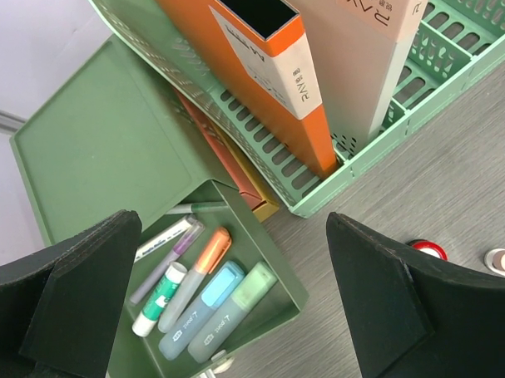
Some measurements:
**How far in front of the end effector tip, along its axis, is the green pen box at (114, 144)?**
About 15 cm.

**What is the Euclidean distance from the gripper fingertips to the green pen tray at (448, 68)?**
About 36 cm.

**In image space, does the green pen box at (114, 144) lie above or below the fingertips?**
Above.

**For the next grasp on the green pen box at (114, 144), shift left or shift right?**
Left.

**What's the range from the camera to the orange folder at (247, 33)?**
About 17 cm.

